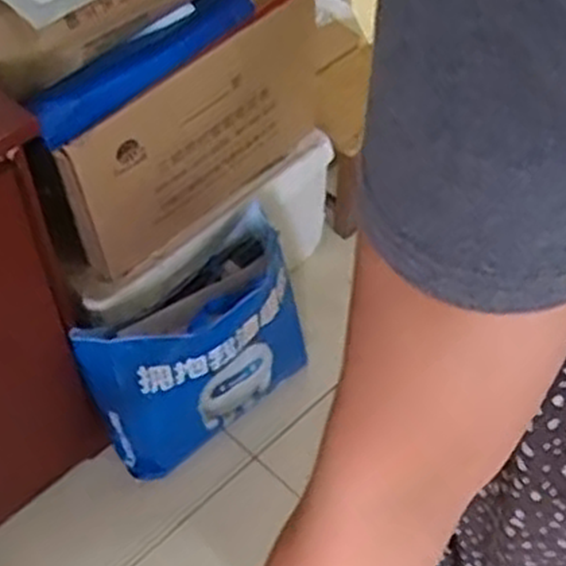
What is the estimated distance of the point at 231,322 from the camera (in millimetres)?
1217

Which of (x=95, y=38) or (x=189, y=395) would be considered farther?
(x=189, y=395)

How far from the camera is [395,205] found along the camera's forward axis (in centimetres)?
25.4

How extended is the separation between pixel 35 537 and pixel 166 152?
0.61 m

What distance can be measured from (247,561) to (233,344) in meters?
0.40

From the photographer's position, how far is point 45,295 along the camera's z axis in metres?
1.15

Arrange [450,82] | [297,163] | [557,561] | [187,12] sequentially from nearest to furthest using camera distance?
[450,82] < [557,561] < [187,12] < [297,163]

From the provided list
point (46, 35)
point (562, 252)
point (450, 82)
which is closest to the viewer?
point (450, 82)

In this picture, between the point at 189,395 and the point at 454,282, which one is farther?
the point at 189,395

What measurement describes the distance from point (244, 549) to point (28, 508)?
0.35 m

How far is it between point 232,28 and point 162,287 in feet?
1.27

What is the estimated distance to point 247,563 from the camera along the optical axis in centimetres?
139.7

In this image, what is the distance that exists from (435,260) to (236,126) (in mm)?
1101

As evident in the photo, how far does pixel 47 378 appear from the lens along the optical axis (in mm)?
1245

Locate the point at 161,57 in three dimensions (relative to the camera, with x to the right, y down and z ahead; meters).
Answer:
(-0.160, -0.294, 1.145)

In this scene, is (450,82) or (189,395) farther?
(189,395)

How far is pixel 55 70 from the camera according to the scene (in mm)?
1071

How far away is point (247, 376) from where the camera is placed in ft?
4.36

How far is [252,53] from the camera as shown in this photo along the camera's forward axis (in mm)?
1274

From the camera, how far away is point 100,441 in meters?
1.39

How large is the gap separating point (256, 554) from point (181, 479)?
182 mm

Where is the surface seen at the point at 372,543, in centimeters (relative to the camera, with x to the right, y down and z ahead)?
(3.4, 10.0, 33.1)

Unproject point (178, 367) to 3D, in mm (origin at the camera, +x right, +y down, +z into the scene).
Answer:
(-145, 117, 1197)
